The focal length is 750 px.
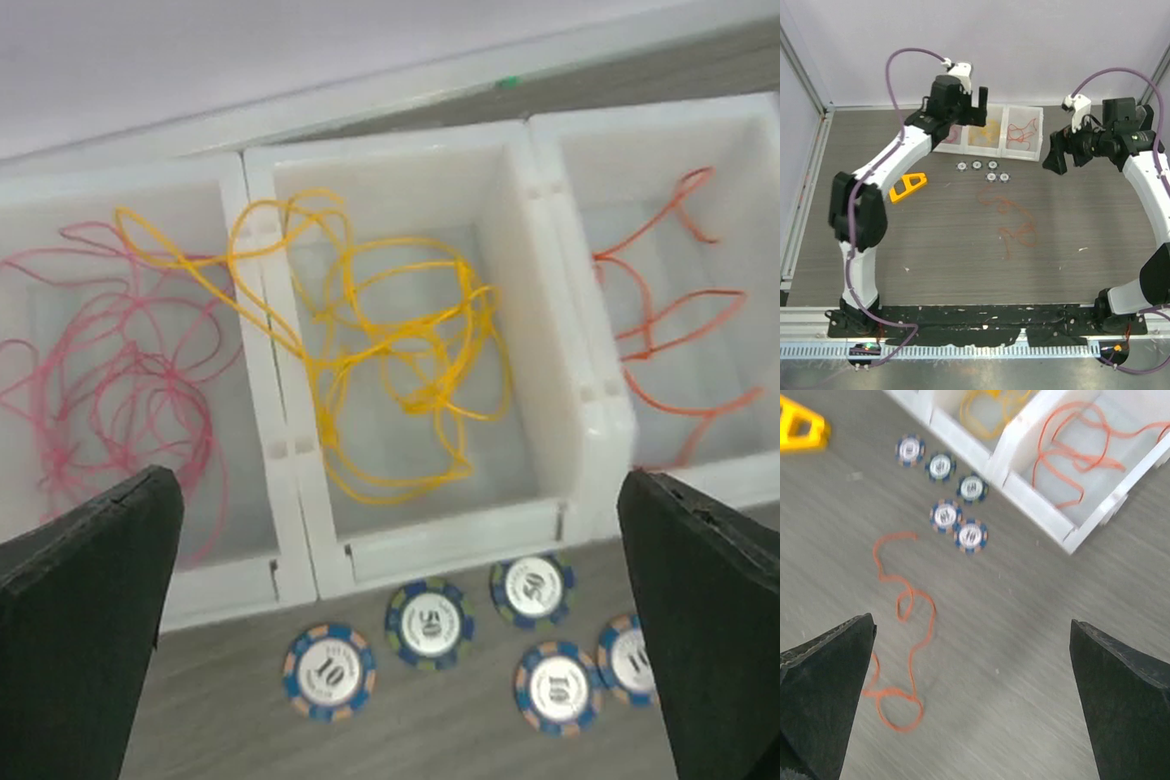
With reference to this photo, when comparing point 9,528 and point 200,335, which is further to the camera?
point 200,335

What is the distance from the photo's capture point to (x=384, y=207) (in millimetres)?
353

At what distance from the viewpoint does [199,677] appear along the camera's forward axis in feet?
1.078

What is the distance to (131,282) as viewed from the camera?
0.362 meters

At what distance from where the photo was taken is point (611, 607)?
1.140 ft

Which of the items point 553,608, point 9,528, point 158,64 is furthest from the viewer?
point 158,64

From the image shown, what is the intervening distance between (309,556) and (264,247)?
0.123 m

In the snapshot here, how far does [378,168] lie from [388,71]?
142mm

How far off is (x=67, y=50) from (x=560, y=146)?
0.226 m

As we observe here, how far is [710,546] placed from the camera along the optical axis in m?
0.105

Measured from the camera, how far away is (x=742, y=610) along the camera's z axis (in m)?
0.095

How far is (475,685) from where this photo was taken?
1.098 ft

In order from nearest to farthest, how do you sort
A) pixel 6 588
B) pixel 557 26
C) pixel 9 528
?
pixel 6 588
pixel 9 528
pixel 557 26

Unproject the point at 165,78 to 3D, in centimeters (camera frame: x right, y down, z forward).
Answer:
(-11.3, -15.7, 38.0)

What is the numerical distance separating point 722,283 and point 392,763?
28.3 cm

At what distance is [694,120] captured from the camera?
33.1 centimetres

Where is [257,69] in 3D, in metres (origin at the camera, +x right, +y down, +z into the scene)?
(-0.069, -0.168, 0.396)

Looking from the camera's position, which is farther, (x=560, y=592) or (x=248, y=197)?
(x=560, y=592)

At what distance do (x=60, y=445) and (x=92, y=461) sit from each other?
1.6 cm

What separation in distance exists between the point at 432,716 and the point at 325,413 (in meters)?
0.146

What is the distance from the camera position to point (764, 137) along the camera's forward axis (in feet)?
1.085

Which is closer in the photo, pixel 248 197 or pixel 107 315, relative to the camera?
pixel 248 197

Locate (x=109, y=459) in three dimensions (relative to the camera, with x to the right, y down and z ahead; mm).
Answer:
(-127, 32, 345)
